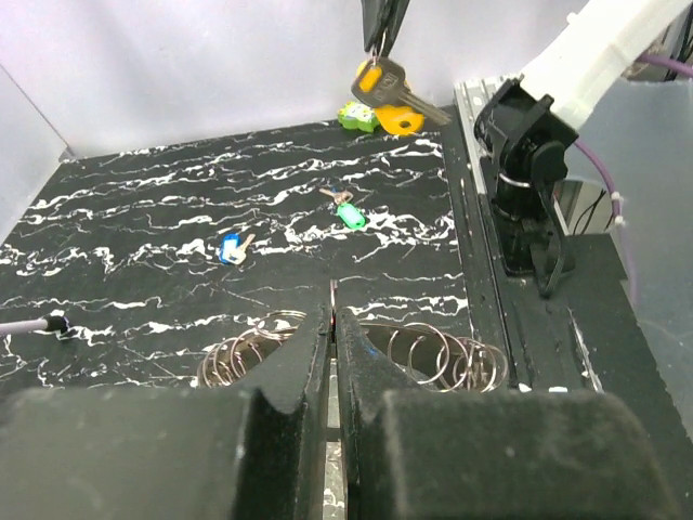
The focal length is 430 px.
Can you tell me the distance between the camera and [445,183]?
562 millimetres

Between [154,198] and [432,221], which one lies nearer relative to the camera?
[432,221]

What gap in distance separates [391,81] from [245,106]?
59.3 centimetres

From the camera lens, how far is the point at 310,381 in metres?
0.083

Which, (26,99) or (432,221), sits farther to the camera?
(26,99)

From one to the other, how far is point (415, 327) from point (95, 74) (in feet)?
2.211

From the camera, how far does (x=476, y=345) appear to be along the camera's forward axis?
1.345 ft

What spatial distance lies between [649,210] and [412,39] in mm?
403

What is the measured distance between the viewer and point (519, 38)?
0.630 metres

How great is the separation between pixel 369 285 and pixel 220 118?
0.462 m

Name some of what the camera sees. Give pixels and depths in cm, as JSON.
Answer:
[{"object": "blue key", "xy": [232, 247], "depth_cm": 56.0}, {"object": "green key", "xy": [349, 213], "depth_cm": 55.6}, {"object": "orange key", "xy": [384, 87], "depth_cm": 20.0}]

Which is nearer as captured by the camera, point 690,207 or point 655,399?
point 655,399

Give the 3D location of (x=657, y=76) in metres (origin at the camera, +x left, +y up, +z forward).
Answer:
(-0.465, 0.272, 0.610)

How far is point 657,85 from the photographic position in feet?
1.972

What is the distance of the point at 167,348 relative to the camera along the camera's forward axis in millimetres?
482

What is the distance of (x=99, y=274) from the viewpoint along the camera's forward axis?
0.584 meters

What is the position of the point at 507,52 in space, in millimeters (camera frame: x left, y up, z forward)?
(-260, 324, 646)

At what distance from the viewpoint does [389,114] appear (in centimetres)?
21.5
